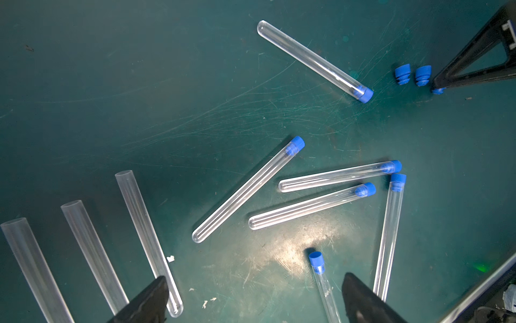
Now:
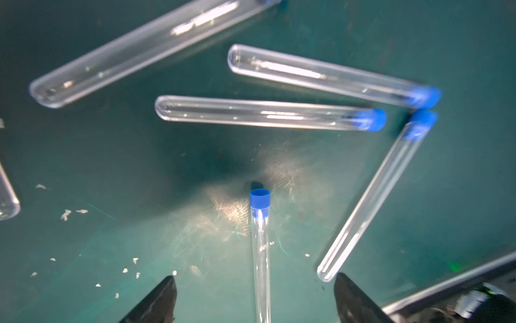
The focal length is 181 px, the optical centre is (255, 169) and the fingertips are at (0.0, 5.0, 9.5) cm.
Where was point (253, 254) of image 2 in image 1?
[322, 300]
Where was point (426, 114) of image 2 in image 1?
[398, 175]
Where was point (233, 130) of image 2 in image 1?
[289, 222]
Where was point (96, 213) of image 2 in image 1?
[221, 297]
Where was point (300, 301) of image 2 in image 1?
out of view
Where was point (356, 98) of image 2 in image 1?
[352, 180]
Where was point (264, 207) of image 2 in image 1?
[321, 264]
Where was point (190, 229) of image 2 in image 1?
[277, 293]
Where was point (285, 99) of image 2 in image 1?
[313, 195]
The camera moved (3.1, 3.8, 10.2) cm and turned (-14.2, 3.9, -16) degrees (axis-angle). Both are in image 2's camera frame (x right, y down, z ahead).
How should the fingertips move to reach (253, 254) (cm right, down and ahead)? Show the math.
Match in image 1: (322, 300)
Lens distortion: small, but non-square pixels can throw off triangulation
Estimated depth ≈ 16.2 cm
Right of the camera ≈ -0.2 cm
Down from the camera ≈ 7.1 cm
Offset = (right, down, depth) − fingertips = (-0.2, 7.1, 16.2) − (0.0, 5.0, 9.5) = (-0.2, 2.1, 6.7) cm
Is that point where the fingertips would close? no
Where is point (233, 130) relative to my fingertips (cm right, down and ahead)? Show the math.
Match in image 1: (289, 222)
Lens distortion: small, but non-square pixels can throw off triangulation
Estimated depth ≈ 13.1 cm
Right of the camera ≈ -1.6 cm
Down from the camera ≈ -2.6 cm
Offset = (right, down, depth) − fingertips = (-1.6, -2.6, 13.1) − (0.0, 5.0, 9.5) = (-1.6, -7.6, 3.6) cm
Is that point where the fingertips would close? no
